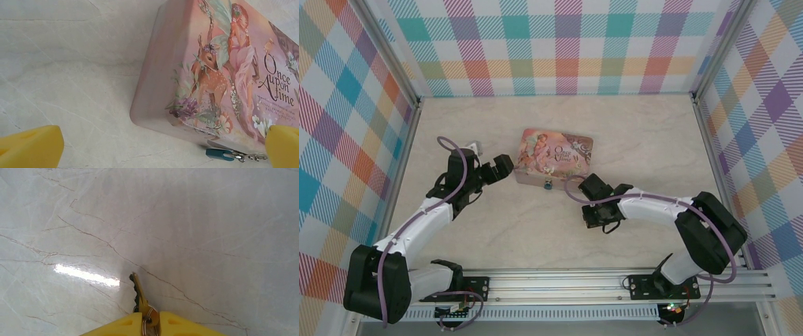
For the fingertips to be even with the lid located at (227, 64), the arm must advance 11.4 centimeters.
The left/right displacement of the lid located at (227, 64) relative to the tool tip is 6.6 centimeters to the right.
